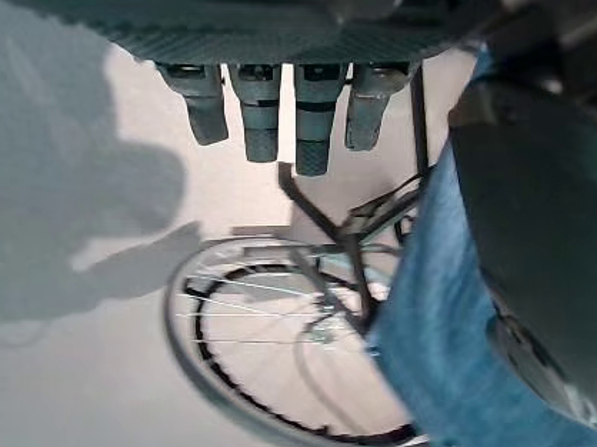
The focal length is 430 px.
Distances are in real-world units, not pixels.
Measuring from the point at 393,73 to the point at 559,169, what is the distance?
0.178 ft

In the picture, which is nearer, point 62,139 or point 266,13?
point 266,13

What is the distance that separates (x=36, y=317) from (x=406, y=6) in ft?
2.59

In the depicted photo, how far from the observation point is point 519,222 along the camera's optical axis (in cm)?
10.4

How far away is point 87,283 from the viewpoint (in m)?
0.71

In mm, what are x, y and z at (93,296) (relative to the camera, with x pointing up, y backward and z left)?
(-122, -732, 344)

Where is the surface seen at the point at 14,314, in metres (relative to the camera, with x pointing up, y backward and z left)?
(-0.142, -0.679, 0.441)

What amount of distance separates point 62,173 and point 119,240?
144 millimetres

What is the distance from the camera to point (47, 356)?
74.8cm

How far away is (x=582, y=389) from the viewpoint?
16.3 cm

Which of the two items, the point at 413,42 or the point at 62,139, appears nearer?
the point at 413,42

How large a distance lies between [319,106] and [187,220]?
0.64 metres

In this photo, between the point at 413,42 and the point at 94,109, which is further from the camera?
the point at 94,109

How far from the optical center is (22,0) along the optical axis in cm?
6.2

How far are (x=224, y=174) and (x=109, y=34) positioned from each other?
67.8cm

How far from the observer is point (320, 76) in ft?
0.44

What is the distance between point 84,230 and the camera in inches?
26.19

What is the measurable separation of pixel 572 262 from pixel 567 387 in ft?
0.34

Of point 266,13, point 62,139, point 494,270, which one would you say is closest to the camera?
point 266,13

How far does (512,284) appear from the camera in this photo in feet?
0.41

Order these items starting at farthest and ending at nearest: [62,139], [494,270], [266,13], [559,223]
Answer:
[62,139]
[494,270]
[559,223]
[266,13]

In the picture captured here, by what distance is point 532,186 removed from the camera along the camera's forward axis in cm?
9.2

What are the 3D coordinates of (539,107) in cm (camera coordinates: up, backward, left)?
(2.1, -7.7, -4.3)
